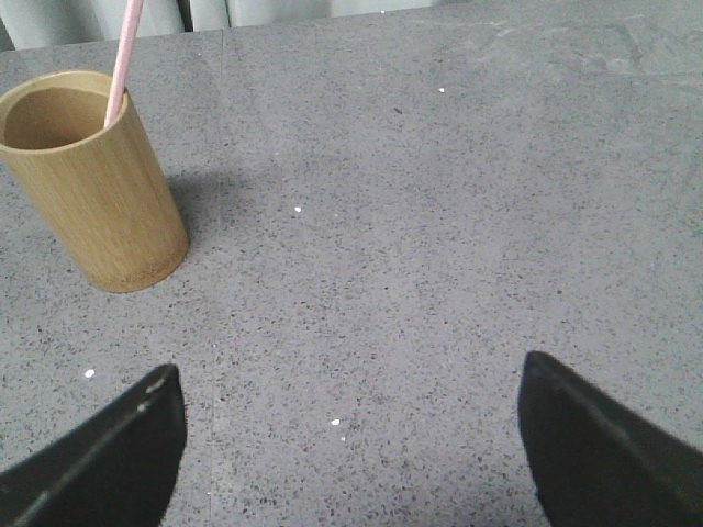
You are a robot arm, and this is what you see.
Looking at this photo, what's the depth of point [122, 451], in mm?
84 millimeters.
Estimate the camera's range to point [87, 110]. Answer in mm.
350 millimeters.
Compare the depth of point [643, 80] and point [588, 223]. Which is farther?
Point [643, 80].
Where along the depth axis is point [280, 77], counting from the camera, in mm?
557 millimeters.
If I'm looking through this camera, how far away is point [483, 131], in mm?
490 millimeters.
In this picture, how far from the camera is point [591, 481], in mm?
85 millimeters.
How far are point [588, 223] and point [280, 77] from each other, in mm?
329 millimeters.
